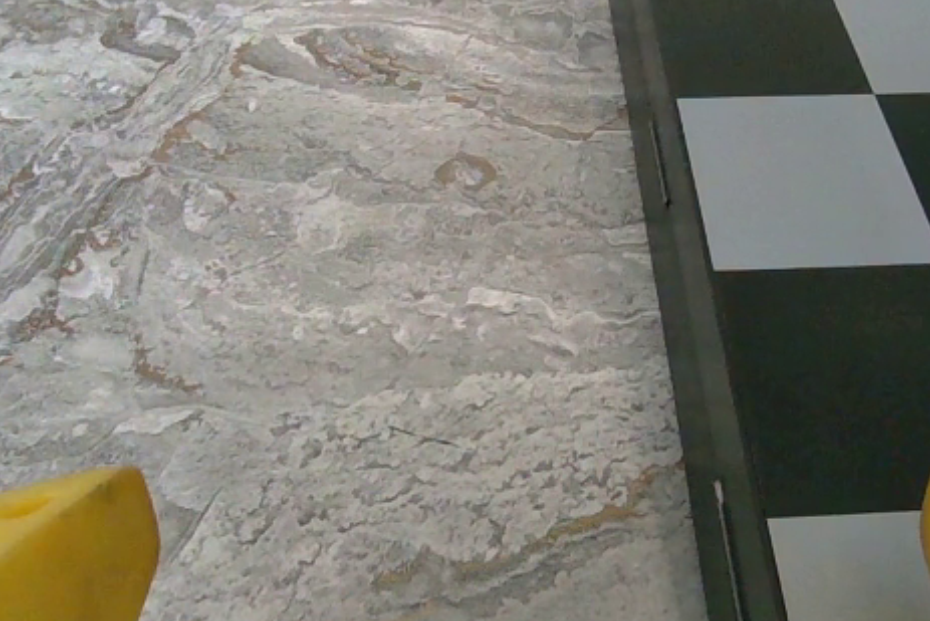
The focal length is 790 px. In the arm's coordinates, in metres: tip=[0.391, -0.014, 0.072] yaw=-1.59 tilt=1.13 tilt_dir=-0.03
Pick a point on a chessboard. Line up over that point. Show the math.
Chessboard: pixel (892, 85)
Where the gripper would land: (534, 610)
Error right in the image ~ 0.072 m
Error up in the image ~ 0.086 m
Image right, in the arm's axes = (cos(yaw), sin(yaw)) = (cos(-1.59), sin(-1.59)) = (-0.019, -1.000)
Image up, in the arm's axes = (-sin(yaw), cos(yaw)) = (1.000, -0.019)
Move = error right * image right + error up * image up = 0.072 * (-0.019, -1.000) + 0.086 * (1.000, -0.019) = (0.085, -0.074) m
New position = tip + move = (0.391, -0.014) + (0.085, -0.074) = (0.476, -0.088) m
Distance to move = sqrt(0.085**2 + (-0.074)**2) = 0.113 m
Lined up before moving (within 0.02 m)? 0.113 >= 0.02, so no
